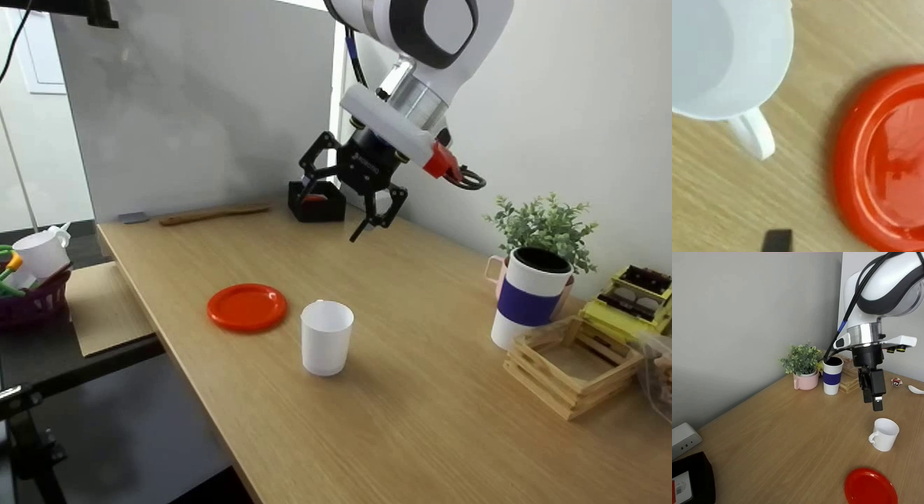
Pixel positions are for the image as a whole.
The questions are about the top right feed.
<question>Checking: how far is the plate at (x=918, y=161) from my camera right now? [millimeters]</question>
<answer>Close to 382mm.</answer>
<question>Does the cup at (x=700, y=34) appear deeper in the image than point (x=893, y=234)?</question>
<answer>no</answer>
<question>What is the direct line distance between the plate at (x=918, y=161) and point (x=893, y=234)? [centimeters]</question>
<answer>5.3cm</answer>
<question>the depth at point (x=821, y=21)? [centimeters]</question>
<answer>34.6cm or so.</answer>
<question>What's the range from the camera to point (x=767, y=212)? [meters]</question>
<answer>The depth is 0.339m.</answer>
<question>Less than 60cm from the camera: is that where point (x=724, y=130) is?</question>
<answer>yes</answer>
